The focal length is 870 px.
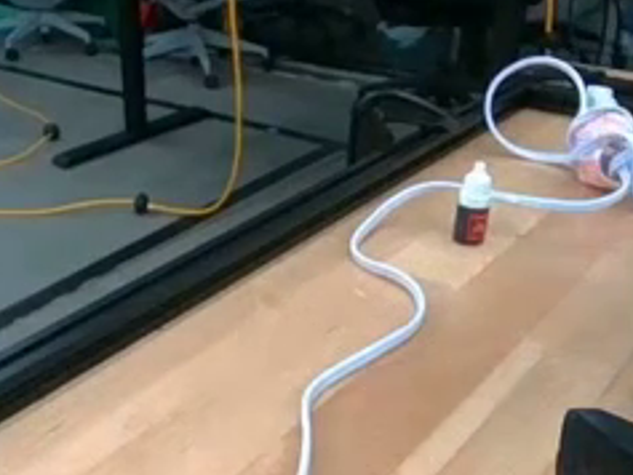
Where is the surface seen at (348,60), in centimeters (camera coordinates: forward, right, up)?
(377.0, 12.1, 74.4)

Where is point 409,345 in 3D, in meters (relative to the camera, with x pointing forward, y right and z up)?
(0.436, 0.045, -0.054)

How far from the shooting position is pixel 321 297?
0.476m

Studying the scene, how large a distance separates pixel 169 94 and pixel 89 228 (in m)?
1.239

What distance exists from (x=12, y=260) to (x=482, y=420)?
2.000m

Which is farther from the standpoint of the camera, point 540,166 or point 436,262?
point 540,166

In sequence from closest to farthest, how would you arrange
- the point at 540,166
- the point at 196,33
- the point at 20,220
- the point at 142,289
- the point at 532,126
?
the point at 142,289
the point at 540,166
the point at 532,126
the point at 20,220
the point at 196,33

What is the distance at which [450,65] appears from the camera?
3560 millimetres

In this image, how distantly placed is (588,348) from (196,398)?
196mm

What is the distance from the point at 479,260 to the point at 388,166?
123mm

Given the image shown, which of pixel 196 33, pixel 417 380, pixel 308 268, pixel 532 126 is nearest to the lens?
pixel 417 380

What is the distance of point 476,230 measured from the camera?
1.782 feet

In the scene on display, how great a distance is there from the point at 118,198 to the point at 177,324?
223.1 centimetres

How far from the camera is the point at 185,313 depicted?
0.455 metres

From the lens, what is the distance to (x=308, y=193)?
1.899 feet

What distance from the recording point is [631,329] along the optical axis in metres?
0.460

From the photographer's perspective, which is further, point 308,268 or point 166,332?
point 308,268

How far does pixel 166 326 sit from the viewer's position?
0.439m

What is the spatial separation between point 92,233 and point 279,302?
1980 mm

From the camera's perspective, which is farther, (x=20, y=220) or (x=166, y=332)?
(x=20, y=220)

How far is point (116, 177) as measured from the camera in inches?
108.05

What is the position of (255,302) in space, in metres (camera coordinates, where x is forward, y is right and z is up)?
(0.467, -0.034, -0.036)

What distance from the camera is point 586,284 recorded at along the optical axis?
503 mm
